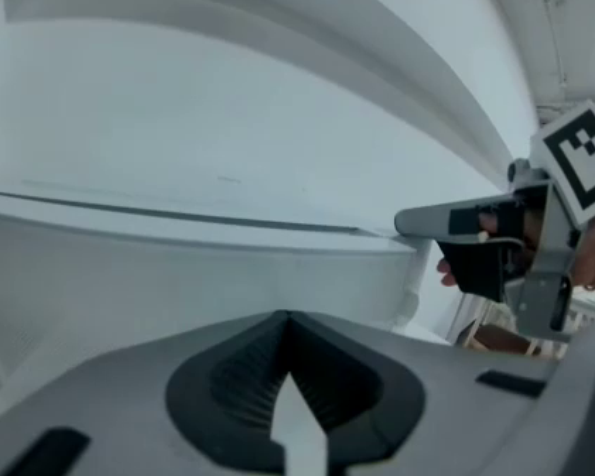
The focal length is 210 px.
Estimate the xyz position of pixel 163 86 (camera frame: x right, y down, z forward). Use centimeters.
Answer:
(-25.3, -27.5, 29.4)

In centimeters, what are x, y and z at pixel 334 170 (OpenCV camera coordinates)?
(9.5, -17.3, 52.2)

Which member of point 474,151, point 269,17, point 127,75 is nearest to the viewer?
point 127,75

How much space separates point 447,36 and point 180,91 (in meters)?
0.780

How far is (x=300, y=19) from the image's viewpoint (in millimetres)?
361

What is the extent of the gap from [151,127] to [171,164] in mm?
80

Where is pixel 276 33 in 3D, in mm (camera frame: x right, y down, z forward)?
(-46, -464, 352)

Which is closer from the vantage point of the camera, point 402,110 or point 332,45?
point 332,45

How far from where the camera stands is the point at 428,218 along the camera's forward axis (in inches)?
6.17

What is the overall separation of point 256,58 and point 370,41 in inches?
13.42

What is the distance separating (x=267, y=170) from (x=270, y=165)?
11 mm

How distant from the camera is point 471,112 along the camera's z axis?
65.4cm

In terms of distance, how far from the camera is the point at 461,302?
4.359 feet

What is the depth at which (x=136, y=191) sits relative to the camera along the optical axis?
0.328 m

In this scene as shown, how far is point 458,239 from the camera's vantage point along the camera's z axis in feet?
0.451

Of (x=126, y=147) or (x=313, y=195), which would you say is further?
(x=313, y=195)

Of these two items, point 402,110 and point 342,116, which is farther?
point 402,110

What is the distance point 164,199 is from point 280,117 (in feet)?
0.976

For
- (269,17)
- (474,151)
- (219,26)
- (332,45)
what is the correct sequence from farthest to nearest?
(474,151) → (332,45) → (269,17) → (219,26)

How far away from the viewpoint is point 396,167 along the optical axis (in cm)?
63.7

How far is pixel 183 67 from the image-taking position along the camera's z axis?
298 millimetres

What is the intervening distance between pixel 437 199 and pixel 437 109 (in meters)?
0.382

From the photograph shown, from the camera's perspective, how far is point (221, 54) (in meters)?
0.321
